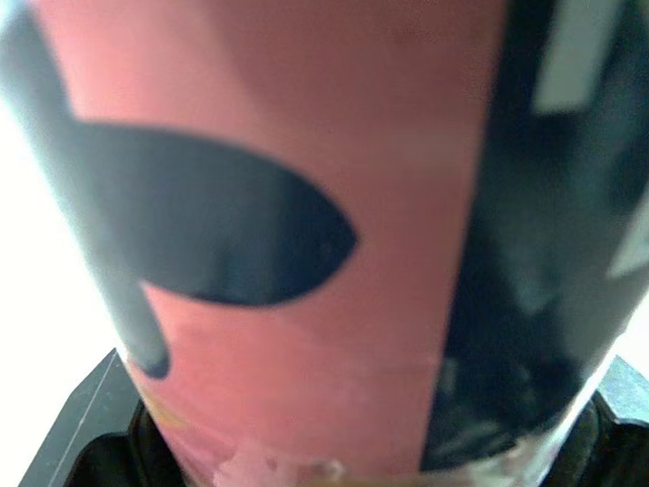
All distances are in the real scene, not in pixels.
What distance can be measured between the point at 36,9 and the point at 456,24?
0.03 m

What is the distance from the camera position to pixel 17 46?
35mm

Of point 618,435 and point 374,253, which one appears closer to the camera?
point 374,253

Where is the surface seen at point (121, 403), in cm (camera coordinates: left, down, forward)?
(2.8, 2.2, 6.2)

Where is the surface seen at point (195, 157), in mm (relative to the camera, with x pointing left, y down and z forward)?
(10, -7, 34)

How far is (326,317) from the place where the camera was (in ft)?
0.13

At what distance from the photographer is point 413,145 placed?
0.03 meters

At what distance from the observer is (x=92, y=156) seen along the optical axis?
0.04 m

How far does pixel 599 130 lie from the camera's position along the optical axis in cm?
3.4

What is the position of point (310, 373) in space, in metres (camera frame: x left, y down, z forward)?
(0.001, 0.013, 0.045)

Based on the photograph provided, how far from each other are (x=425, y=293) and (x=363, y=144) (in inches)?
0.57

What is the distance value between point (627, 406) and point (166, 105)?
0.07 meters

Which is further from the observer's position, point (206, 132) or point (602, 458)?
point (602, 458)

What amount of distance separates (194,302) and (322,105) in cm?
2.3

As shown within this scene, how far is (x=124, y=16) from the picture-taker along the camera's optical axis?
3.0 cm

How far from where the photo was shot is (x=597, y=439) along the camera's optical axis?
0.06 meters

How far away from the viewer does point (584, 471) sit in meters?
0.06

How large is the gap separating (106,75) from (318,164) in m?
0.02

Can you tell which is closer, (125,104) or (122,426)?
(125,104)

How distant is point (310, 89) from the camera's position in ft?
0.10

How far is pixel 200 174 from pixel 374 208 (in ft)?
0.04
